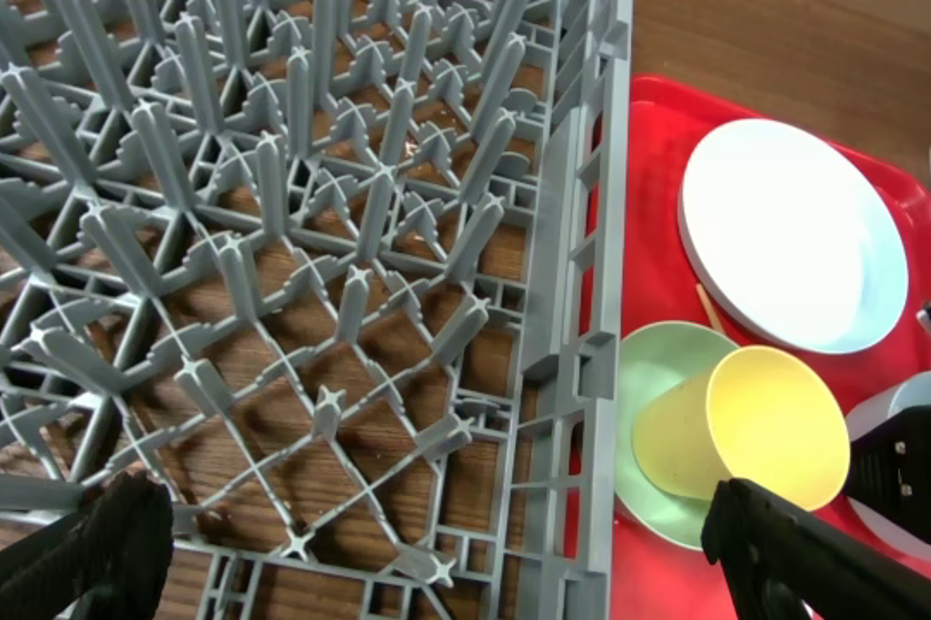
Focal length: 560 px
Find the left/right offset of the pale blue plate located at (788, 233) relative to the tips of the gripper.
A: 256 mm left
B: 256 mm right
B: 256 mm right
Robot self-check: advance 700 mm in gripper direction; still short of the pale blue plate?
A: No
B: Yes
A: No
